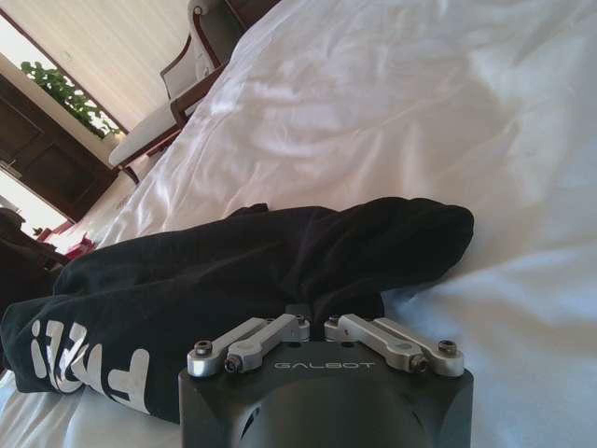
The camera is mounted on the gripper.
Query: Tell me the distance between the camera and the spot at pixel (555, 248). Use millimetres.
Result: Somewhere near 172 millimetres.
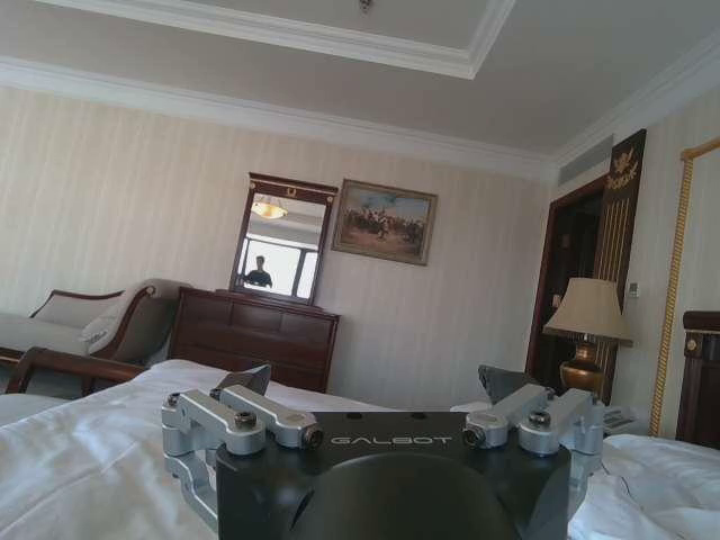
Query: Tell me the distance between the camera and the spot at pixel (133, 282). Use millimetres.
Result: Somewhere near 3605 millimetres.
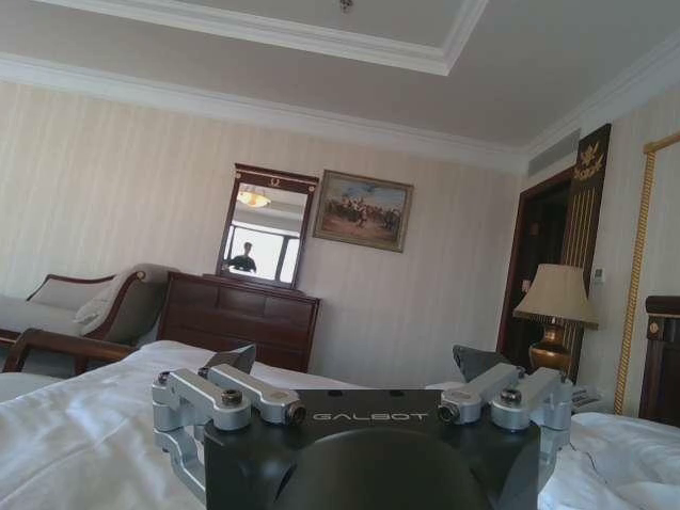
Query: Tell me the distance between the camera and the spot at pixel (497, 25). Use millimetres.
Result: Somewhere near 2258 millimetres.
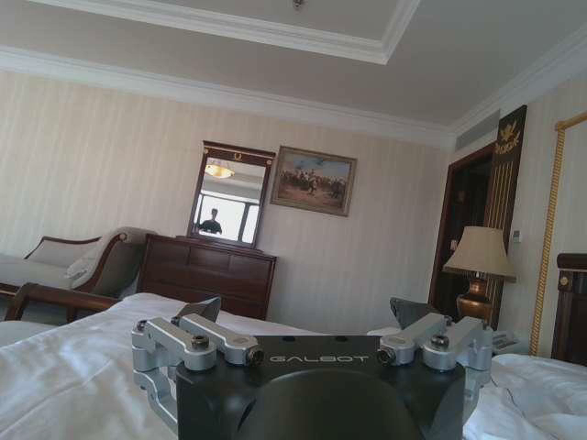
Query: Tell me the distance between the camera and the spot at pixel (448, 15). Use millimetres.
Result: Somewhere near 2153 millimetres.
